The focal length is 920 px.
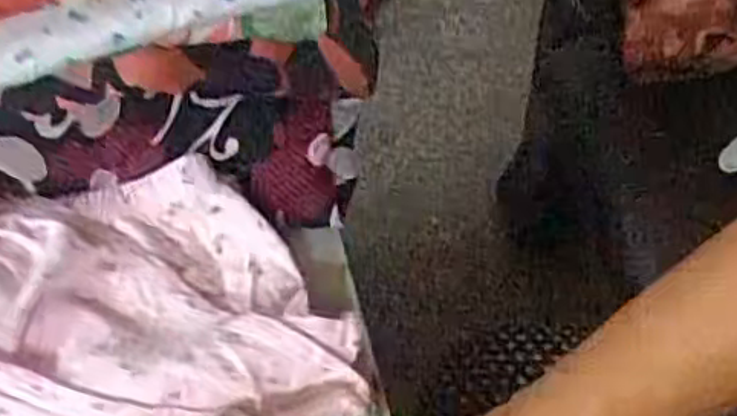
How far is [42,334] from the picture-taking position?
40.0 cm

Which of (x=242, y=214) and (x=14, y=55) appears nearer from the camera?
(x=14, y=55)

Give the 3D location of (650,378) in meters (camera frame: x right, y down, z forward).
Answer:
(0.104, 0.063, 0.342)

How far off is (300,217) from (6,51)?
163 mm

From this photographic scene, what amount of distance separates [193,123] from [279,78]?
0.05 meters

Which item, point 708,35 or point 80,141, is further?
point 708,35

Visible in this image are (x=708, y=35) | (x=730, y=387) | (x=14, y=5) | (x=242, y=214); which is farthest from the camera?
(x=708, y=35)

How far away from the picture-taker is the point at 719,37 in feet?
1.93

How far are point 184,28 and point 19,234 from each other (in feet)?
0.41

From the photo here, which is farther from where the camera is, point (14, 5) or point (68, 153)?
point (68, 153)

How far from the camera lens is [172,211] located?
454 mm

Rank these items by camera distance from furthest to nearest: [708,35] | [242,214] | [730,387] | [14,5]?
[708,35] > [242,214] > [14,5] > [730,387]

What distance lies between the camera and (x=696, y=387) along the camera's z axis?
1.111ft

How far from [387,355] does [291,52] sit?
0.16m

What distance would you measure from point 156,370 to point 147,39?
0.493ft

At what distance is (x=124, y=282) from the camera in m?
0.42

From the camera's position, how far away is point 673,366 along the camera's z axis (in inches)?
13.34

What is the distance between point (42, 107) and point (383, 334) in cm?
20.6

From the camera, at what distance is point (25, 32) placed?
0.40m

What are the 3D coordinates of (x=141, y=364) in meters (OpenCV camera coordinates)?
(-0.097, 0.067, 0.389)

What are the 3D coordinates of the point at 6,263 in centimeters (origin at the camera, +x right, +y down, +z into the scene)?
(-16.7, 2.6, 41.9)

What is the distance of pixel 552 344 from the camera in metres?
0.49

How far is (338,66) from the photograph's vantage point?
47.1 centimetres
